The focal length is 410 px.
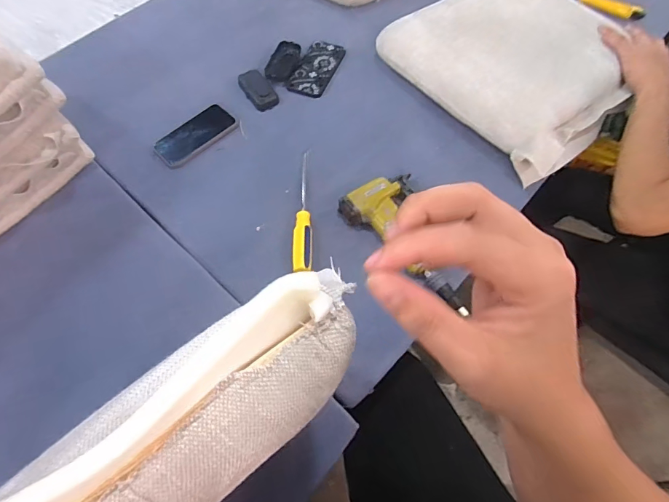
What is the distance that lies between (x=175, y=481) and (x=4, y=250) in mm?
687

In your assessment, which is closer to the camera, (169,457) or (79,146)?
(169,457)

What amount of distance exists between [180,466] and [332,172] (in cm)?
63.8

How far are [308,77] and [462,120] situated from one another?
1.109ft

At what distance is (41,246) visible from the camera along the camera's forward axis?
0.68 meters

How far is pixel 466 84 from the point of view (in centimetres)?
77.5

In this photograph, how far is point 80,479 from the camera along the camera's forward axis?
7.13 inches

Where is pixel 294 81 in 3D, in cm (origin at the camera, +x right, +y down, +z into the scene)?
(-8.9, -37.1, 87.3)

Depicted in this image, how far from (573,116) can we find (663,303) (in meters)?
0.45

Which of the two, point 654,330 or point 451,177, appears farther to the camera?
point 654,330

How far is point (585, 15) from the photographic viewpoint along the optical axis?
0.91 m

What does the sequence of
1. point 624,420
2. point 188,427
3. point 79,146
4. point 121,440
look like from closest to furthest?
point 121,440
point 188,427
point 79,146
point 624,420

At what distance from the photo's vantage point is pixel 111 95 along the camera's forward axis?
83.1 cm

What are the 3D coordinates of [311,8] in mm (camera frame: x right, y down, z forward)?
(-61, -612, 1001)

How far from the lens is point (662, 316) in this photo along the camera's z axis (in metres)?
0.95

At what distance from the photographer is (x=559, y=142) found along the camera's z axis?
0.77 meters

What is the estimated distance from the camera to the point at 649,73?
2.692 feet

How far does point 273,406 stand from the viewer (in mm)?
216

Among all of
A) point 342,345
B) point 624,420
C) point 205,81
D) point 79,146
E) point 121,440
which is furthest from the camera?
point 624,420

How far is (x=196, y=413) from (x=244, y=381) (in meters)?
0.03

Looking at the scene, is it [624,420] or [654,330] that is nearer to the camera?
[654,330]

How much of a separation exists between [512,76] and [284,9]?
0.56m

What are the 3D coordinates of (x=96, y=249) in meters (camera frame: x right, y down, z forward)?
(-0.414, -0.004, 0.685)
